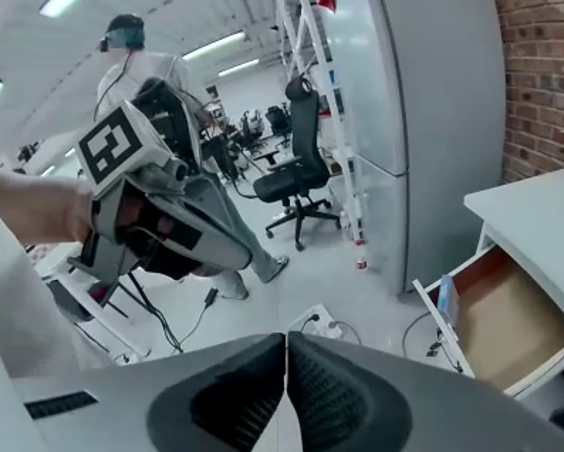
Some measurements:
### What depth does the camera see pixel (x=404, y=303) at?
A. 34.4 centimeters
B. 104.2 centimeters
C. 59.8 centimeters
B

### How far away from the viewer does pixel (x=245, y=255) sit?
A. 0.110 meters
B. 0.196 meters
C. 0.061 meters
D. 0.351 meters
B

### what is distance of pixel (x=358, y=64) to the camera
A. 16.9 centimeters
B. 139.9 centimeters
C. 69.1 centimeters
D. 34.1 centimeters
C

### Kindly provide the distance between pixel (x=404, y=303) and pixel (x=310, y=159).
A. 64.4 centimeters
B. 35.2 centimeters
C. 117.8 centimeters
C

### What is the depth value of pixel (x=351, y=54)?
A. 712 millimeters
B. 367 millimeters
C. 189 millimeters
A

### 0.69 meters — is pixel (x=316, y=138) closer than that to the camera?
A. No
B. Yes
A

